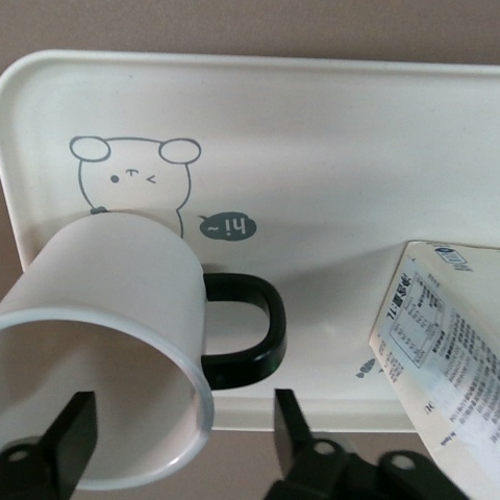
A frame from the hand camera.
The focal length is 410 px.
carton position in the image - x=469, y=344
can see the white cup - yes
tray pixel - x=344, y=125
